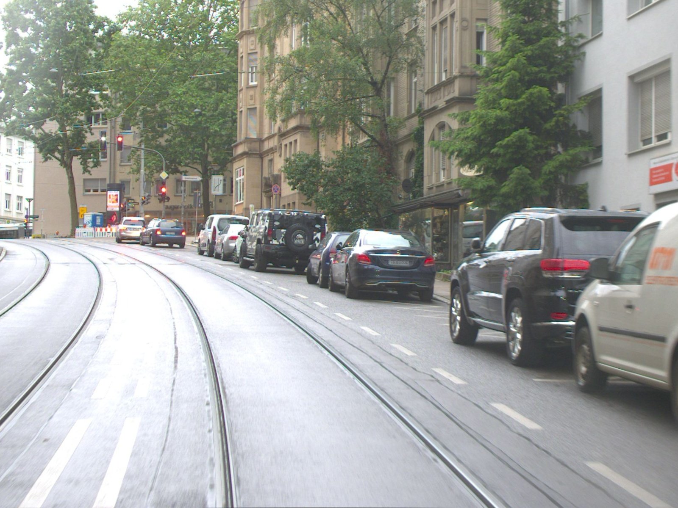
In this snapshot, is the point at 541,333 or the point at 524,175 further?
the point at 524,175

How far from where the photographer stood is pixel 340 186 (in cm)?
5058

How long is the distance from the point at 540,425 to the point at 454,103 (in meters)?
37.6

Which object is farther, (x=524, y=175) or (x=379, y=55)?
(x=379, y=55)

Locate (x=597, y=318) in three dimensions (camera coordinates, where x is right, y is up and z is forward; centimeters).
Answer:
(242, -60, 1364)

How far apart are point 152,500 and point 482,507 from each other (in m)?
1.87

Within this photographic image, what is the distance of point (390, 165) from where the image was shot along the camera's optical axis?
51646 mm

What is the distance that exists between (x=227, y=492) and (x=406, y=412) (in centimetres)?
378

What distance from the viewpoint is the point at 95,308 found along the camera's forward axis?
2563cm

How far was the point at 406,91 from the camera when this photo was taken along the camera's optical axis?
195ft

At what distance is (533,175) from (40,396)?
79.2 feet

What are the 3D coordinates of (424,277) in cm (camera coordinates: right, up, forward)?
(171, -46, 2906)

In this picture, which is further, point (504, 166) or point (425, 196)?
point (425, 196)

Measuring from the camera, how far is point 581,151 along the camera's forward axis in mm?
36263

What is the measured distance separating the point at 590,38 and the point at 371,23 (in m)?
25.6

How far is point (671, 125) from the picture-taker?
33.2m

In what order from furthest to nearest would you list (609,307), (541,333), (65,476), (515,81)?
(515,81), (541,333), (609,307), (65,476)

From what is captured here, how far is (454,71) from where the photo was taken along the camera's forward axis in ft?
162

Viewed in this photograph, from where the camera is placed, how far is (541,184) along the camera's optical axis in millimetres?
36206

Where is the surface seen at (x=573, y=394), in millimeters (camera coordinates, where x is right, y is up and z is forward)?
(2219, -1322, 13759)

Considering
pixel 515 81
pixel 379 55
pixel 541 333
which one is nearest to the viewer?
pixel 541 333

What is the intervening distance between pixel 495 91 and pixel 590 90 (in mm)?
2527

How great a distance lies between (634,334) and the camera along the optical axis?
493 inches
